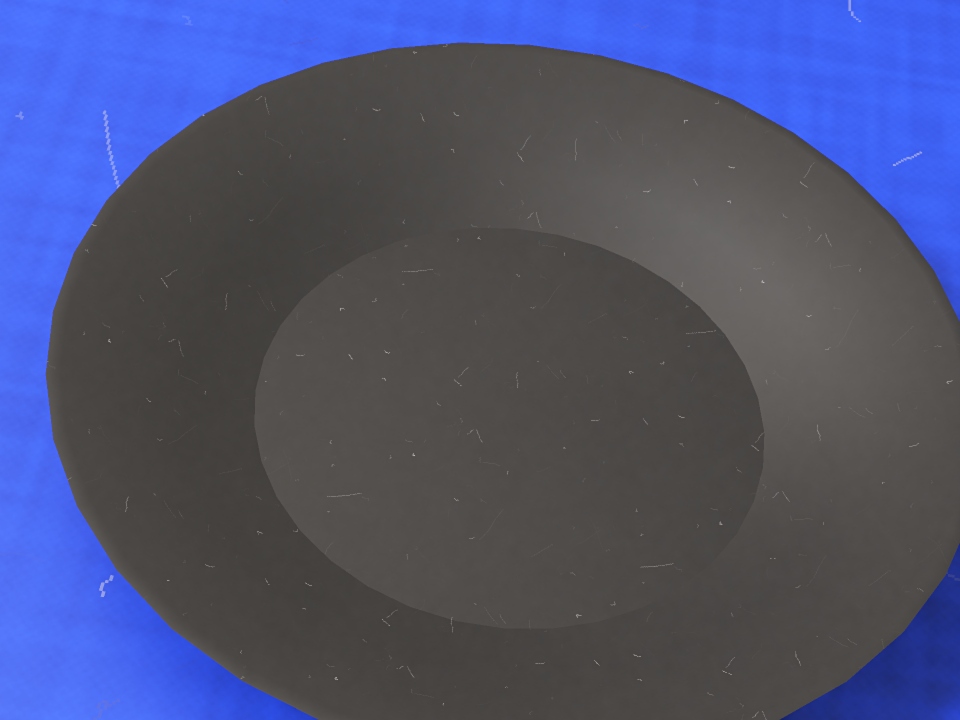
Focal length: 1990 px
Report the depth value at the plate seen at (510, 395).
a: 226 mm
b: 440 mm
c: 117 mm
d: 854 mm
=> b: 440 mm
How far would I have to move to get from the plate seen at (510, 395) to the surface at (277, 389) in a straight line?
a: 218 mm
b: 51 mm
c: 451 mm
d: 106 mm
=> b: 51 mm
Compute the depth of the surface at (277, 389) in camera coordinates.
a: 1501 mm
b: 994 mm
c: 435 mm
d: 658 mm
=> c: 435 mm
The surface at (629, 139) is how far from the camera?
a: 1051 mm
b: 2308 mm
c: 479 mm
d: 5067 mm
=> c: 479 mm
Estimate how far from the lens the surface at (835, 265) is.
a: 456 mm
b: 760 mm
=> a: 456 mm
